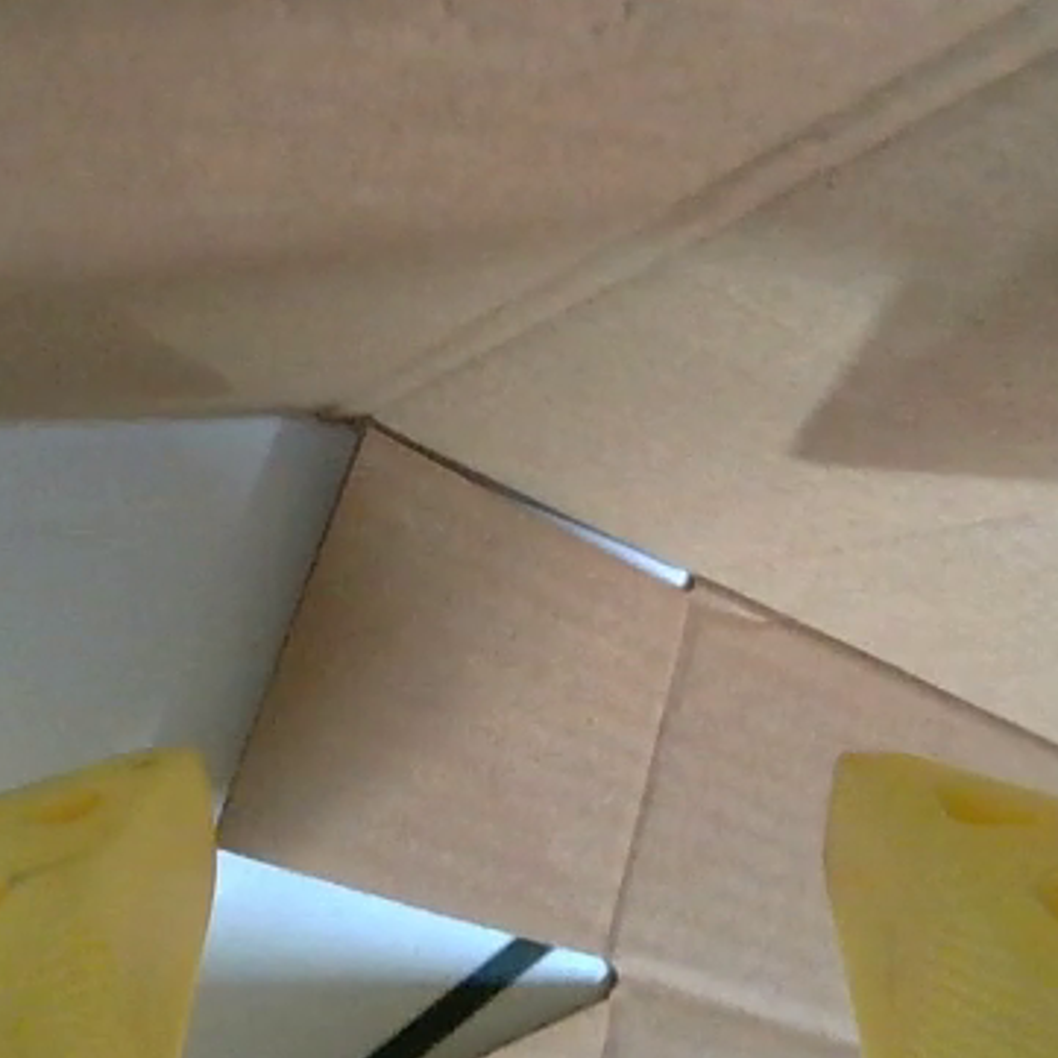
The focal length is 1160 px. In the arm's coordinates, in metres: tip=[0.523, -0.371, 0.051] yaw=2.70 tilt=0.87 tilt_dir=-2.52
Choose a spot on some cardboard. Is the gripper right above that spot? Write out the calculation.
Cardboard: at (526, 737)
Where the gripper would land: (336, 780)
Gap right in the image: about 0.023 m
Gap up in the image: about 0.004 m
Image right, in the arm's axes = (cos(yaw), sin(yaw)) = (cos(2.70), sin(2.70)) = (-0.904, 0.427)
Image up, in the arm's axes = (-sin(yaw), cos(yaw)) = (-0.427, -0.904)
Move = gap right * image right + gap up * image up = 0.023 * (-0.904, 0.427) + 0.004 * (-0.427, -0.904) = (-0.023, 0.006) m
New position = tip + move = (0.523, -0.371) + (-0.023, 0.006) = (0.500, -0.365) m
Distance to move = sqrt((-0.023)^2 + 0.006^2) = 0.024 m
Lined up (within 0.02 m)? 0.024 >= 0.02, so no
